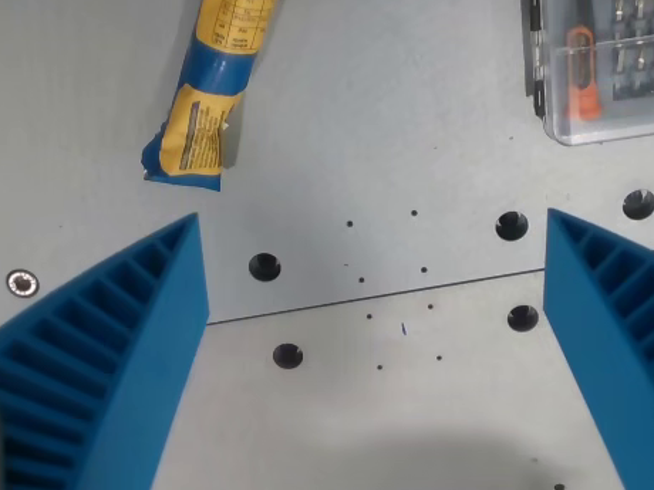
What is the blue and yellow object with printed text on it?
It appears to be a packet with a printed label.
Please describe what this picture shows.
The picture shows a grey surface with several holes and a dark seam, with a blue and yellow packet at the upper left, a clear plastic case of tools at the upper right, and two blue ribbed gripper fingers at the sides.
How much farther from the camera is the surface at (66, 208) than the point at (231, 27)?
84 millimeters.
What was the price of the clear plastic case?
The price of the case cannot be determined from the photo.
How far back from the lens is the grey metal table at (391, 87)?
443 millimeters.
